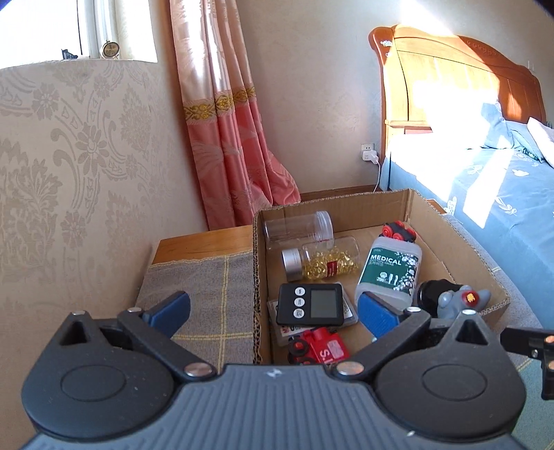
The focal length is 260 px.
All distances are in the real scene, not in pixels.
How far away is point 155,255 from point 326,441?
455 mm

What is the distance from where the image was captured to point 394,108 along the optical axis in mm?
1115

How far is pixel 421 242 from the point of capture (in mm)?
350

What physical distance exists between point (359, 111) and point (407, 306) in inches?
53.21

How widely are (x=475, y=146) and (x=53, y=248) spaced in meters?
1.613

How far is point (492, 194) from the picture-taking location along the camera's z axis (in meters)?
0.644

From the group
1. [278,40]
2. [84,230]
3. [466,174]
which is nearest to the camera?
[84,230]

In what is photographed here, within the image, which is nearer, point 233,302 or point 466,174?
point 233,302

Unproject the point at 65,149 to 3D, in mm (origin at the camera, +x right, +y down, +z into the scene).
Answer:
(-252, -101, 223)

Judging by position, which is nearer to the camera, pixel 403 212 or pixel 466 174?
pixel 403 212

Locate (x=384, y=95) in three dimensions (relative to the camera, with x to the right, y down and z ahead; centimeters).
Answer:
(56.6, -70.0, 109.7)

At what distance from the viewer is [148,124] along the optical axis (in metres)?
0.485

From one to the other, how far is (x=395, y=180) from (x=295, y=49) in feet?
2.807

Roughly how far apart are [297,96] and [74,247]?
1.282m

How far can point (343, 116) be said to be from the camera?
130.5 cm

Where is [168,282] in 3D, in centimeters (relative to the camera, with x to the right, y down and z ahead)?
(-15.9, 7.5, 36.1)

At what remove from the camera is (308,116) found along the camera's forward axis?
1.290 metres

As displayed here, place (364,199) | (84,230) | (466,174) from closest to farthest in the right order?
(84,230)
(364,199)
(466,174)

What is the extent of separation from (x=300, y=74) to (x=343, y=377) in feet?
4.596

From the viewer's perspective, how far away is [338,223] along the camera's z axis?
0.390m

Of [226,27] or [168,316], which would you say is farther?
[226,27]

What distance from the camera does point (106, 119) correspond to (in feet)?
1.038

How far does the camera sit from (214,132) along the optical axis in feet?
2.447
